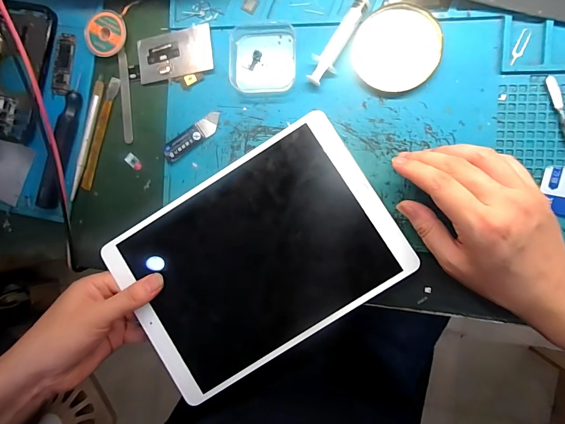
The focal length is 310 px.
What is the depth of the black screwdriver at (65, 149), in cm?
32.9
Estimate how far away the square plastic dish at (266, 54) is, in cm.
29.9
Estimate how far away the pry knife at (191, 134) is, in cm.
31.6
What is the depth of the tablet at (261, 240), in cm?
29.2
